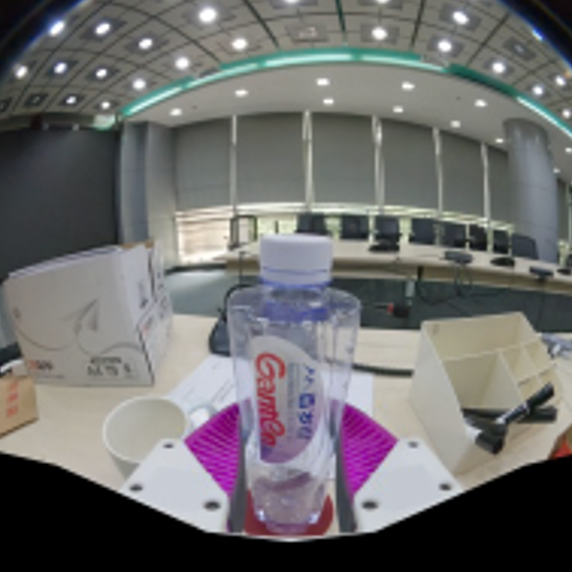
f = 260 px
Between point (101, 146) and point (446, 201), which is further from where the shot was taken? Answer in a sentence.
Answer: That's point (446, 201).
What's the depth to point (225, 128)? A rough figure will do. Tell me briefly.
Answer: 4.4 m.
What is the distance between the camera and point (216, 228)? A rough figure will do. Tell me briefly.
Answer: Depth: 5.0 m.
Ranking point (407, 98) and point (237, 110) by distance from the camera, which comes out farther? Answer in a sentence.
Answer: Point (237, 110) sits farther back.
How far is point (101, 146) away from point (446, 201)? A rough figure will do. Answer in a sentence.
Answer: The distance is about 6.5 m.
Is point (413, 128) less than 6 m from the camera? (yes/no)
Answer: Yes
